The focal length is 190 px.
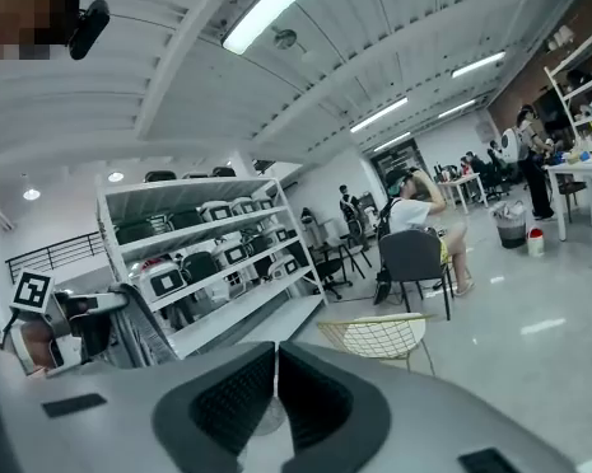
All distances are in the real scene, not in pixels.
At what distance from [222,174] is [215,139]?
1.020 meters

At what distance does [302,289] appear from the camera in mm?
2948

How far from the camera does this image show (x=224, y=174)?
2.064 meters

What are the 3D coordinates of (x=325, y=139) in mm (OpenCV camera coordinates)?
(770, -2486, 4664)

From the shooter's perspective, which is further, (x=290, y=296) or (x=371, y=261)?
(x=371, y=261)

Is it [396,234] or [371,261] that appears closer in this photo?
[396,234]

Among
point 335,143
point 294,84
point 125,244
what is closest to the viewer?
point 125,244

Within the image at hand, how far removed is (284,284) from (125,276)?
1.514 m

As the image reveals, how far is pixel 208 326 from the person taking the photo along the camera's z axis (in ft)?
4.811

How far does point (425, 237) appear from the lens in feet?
3.806

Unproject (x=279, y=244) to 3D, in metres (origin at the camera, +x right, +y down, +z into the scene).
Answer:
(-0.187, 0.093, 2.172)

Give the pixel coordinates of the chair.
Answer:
(376, 336)

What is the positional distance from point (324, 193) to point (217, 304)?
13.691ft

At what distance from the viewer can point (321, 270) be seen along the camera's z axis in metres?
2.776

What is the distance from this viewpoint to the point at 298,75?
2.152 m

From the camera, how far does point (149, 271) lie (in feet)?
3.834

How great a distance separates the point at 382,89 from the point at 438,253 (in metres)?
3.577

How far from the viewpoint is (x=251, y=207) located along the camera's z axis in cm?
219.3
